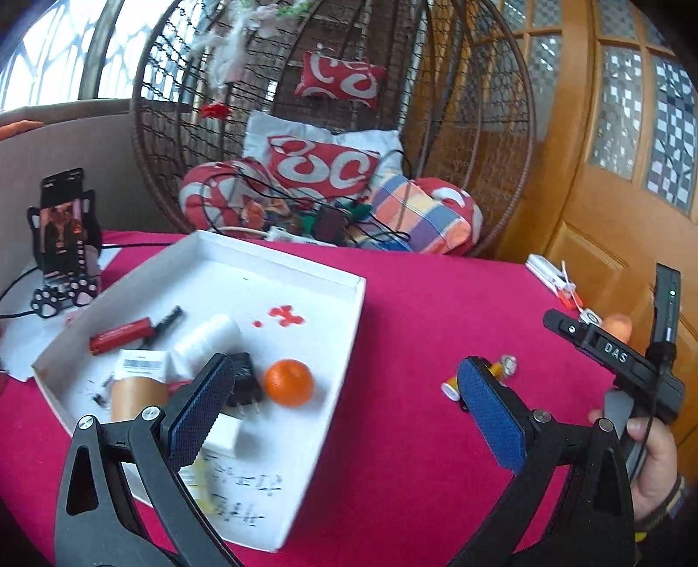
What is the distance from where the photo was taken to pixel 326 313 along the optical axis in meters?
0.32

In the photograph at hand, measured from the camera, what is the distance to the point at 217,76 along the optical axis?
42.7cm

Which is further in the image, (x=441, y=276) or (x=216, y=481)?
(x=441, y=276)

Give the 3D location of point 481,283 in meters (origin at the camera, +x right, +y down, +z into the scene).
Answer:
(0.263, -0.003, 0.471)

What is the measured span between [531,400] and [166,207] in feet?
2.06

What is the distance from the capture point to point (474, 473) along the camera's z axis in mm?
172

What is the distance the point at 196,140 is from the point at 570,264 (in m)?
1.07

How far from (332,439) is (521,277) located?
0.58 m

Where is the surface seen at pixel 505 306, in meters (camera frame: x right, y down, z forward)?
(0.288, 0.039, 0.420)

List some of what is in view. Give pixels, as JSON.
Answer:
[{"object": "white box", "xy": [344, 331]}]

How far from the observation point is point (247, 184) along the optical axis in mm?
510

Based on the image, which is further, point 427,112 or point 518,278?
point 427,112

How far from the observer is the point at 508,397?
0.246 ft

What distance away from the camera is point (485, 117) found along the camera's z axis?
65.5cm

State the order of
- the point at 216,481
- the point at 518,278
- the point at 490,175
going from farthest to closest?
1. the point at 490,175
2. the point at 518,278
3. the point at 216,481

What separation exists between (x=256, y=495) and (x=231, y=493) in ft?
0.06

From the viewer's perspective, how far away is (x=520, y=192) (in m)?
0.55

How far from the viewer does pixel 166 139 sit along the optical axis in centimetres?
44.2
